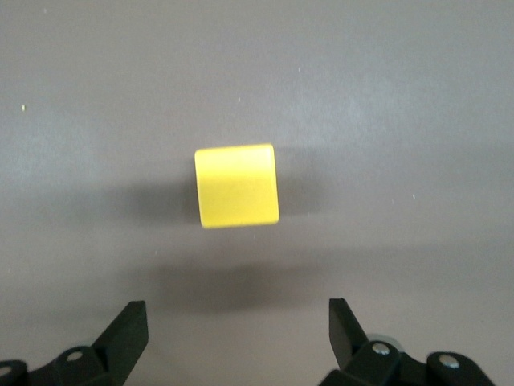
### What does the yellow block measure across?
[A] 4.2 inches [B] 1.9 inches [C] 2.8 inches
[B]

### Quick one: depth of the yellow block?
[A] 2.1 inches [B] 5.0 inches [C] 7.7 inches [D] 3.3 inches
[C]

